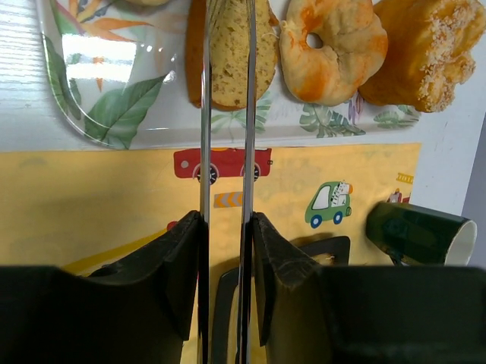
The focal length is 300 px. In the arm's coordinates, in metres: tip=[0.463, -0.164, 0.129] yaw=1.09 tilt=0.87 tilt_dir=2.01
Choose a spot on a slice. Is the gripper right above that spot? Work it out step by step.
Slice: pixel (231, 53)
Spot straight below the gripper: (151, 180)
Offset right in the picture ~ 0.055 m
Offset up in the picture ~ 0.095 m
Picture right, in the arm's axes = (cos(yaw), sin(yaw)) = (cos(1.09), sin(1.09)) = (0.462, 0.887)
Picture up, in the arm's axes = (-sin(yaw), cos(yaw)) = (-0.887, 0.462)
Move = offset right * picture right + offset up * picture up = 0.055 * (0.462, 0.887) + 0.095 * (-0.887, 0.462) = (-0.059, 0.093) m
Target = tip + move = (0.463, -0.164) + (-0.059, 0.093) = (0.404, -0.071) m
Distance to move = sqrt((-0.059)**2 + 0.093**2) = 0.110 m
Lined up (within 0.02 m)? 0.110 >= 0.02, so no
